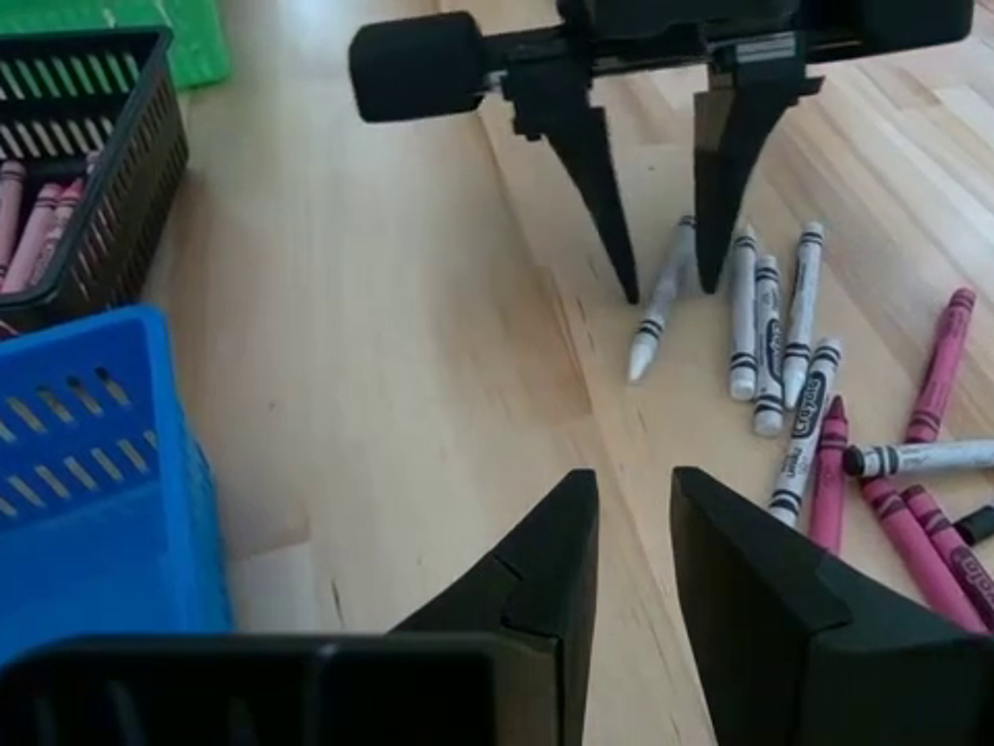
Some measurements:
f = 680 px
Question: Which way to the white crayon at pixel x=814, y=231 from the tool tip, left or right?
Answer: I'm going with right.

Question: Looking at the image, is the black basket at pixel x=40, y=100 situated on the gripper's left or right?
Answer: Looks like left.

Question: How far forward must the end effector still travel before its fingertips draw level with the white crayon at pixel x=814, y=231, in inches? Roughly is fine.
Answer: Roughly 7 inches.

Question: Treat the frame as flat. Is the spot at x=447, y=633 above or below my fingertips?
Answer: The spot at x=447, y=633 appears below the fingertips in the frame.

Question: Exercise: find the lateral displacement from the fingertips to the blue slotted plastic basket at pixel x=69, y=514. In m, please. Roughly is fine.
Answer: My estimate is 0.16 metres to the left.

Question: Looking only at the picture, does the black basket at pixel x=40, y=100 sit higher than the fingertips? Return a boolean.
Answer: True.

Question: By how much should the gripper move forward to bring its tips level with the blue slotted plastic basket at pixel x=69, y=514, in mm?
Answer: Around 72 millimetres to go.

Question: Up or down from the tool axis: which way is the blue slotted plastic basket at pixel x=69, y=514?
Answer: Shift down.

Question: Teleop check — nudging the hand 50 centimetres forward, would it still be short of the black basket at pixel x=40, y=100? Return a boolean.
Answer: false

